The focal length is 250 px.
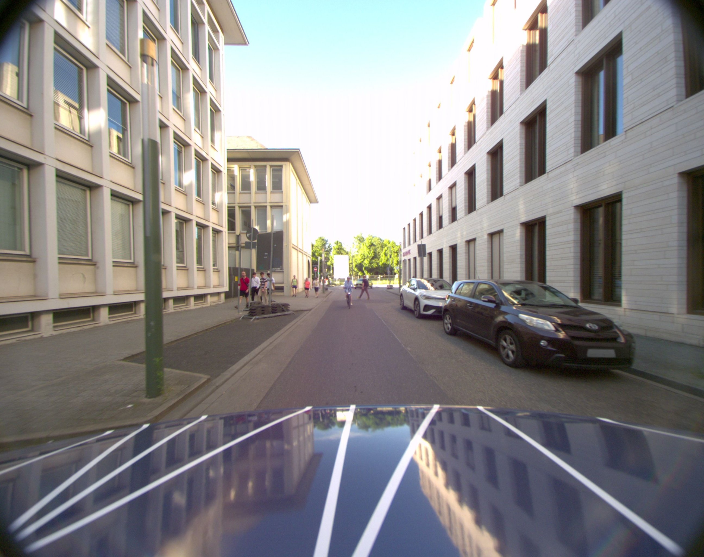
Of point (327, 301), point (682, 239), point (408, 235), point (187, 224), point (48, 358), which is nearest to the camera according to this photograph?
point (48, 358)

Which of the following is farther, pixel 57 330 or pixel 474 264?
pixel 474 264

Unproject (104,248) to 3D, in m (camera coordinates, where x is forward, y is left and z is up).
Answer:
(6.83, 6.88, 0.91)

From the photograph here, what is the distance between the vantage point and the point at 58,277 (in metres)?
5.97

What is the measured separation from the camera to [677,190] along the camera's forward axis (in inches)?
206

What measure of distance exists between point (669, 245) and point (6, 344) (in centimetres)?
1410

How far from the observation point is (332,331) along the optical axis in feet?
26.1

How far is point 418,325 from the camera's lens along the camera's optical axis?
850 cm

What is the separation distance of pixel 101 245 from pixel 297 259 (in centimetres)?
1631

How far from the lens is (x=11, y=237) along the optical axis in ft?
17.8

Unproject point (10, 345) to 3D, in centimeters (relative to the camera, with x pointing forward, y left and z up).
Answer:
(501, 696, -129)

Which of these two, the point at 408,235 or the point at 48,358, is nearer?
the point at 48,358

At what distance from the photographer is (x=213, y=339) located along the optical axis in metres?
6.90

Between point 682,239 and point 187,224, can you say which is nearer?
point 682,239

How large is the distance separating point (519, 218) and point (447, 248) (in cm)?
738

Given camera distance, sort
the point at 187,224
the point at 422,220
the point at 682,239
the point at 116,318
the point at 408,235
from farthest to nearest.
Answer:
the point at 408,235, the point at 422,220, the point at 187,224, the point at 116,318, the point at 682,239

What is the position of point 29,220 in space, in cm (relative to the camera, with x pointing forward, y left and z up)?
(539, 707, 132)

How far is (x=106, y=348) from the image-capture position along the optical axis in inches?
218

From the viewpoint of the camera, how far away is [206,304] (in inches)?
476

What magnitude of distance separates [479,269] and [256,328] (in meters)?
11.4

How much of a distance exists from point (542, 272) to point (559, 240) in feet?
5.18

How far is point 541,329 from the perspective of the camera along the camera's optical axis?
387 centimetres

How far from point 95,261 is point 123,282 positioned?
109 centimetres
